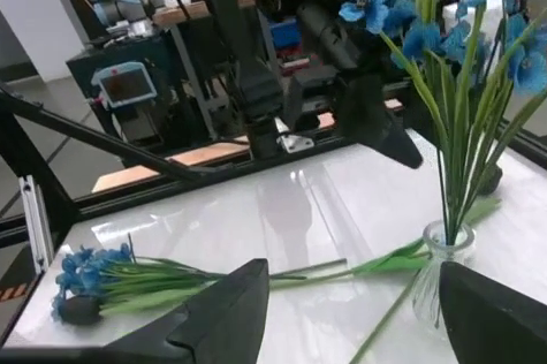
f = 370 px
(1) How far does the green flower stem at pixel (393, 310) sit to either side of the jaws, in cm? Digits only. Count right as positive.
Solution: 6
(2) Using the camera on the wrist, should the hand be nudged up or down to point right at the green flower stem at pixel (393, 310)?
Solution: down
(3) Quick one: depth of the green flower stem at pixel (393, 310), in cm? Digits only.
Solution: 37
